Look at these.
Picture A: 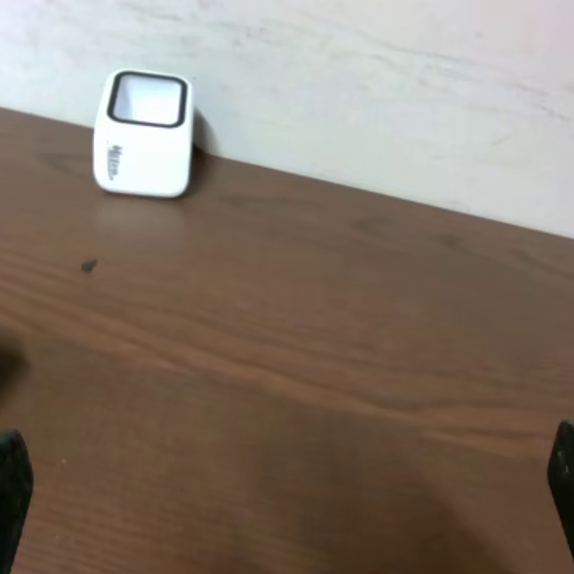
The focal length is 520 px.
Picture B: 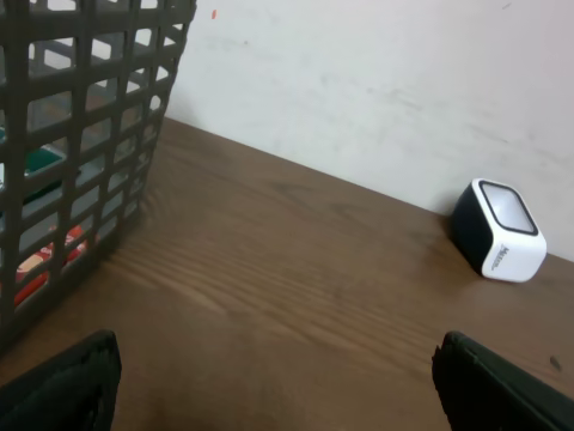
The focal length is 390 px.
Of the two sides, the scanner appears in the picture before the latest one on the left.
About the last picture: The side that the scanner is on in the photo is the right.
